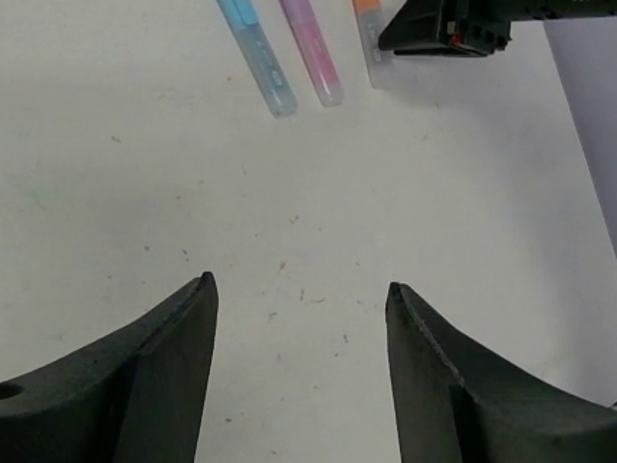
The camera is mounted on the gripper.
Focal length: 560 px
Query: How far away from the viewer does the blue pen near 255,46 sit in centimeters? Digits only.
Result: 44.5
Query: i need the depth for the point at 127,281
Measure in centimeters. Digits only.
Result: 36.2
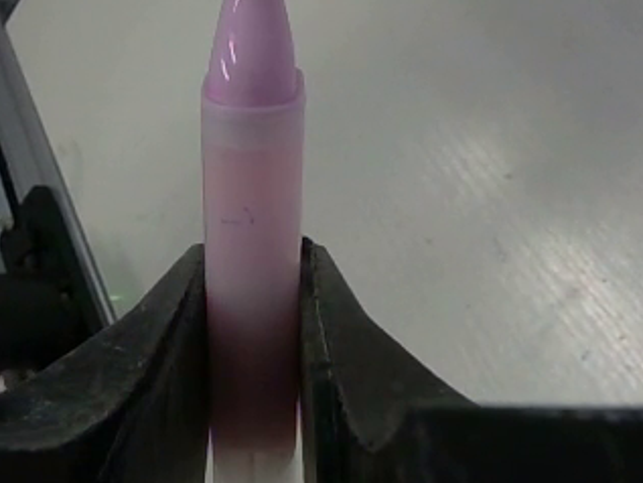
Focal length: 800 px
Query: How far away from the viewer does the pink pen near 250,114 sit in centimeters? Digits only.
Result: 10.1
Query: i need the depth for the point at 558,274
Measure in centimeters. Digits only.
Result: 32.9
